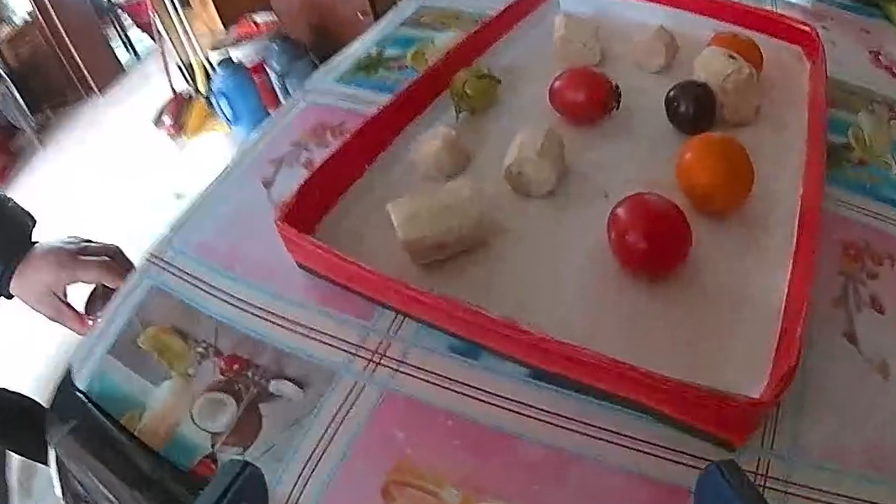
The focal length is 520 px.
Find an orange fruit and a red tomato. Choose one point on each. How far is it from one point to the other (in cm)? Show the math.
Orange fruit: pixel (718, 173), depth ≈ 19.0 cm
Red tomato: pixel (647, 226), depth ≈ 17.1 cm
Gap across the image ≈ 4.7 cm
Depth gap = 19.0 - 17.1 = 1.9 cm
Total distance = sqrt(gap across the image^2 + depth gap^2) = sqrt(4.7^2 + 1.9^2) = 5.1 cm
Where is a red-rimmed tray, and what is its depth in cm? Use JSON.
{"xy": [707, 409], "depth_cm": 13.4}
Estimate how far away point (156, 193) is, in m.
1.620
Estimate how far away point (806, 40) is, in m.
0.253
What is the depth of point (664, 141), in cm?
23.4
